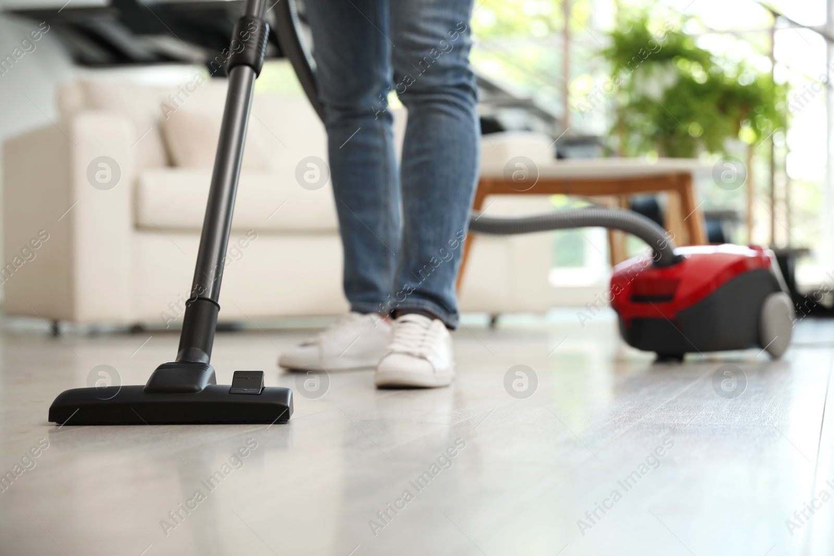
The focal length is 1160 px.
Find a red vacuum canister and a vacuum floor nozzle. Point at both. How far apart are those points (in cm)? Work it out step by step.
Red vacuum canister: pixel (704, 303), depth ≈ 211.8 cm
Vacuum floor nozzle: pixel (169, 406), depth ≈ 150.4 cm
Difference in the image plane ≈ 85.7 cm
Depth difference = 211.8 - 150.4 = 61.4 cm
Straight-line distance = √(difference in the image plane² + depth difference²) = √(85.7² + 61.4²) = 105.4 cm
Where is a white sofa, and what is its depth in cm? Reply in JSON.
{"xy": [169, 209], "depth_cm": 299.4}
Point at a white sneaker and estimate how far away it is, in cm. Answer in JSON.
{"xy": [343, 344], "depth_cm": 200.4}
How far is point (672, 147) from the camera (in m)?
3.499
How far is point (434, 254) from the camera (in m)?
1.852
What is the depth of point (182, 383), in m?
1.521
